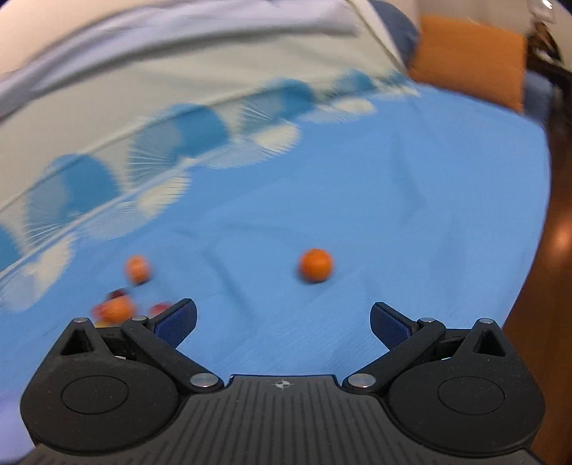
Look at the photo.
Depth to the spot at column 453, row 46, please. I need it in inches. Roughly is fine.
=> About 29 inches.
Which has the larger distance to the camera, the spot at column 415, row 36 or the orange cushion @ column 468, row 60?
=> The spot at column 415, row 36.
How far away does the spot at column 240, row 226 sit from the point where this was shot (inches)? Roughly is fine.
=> About 16 inches.
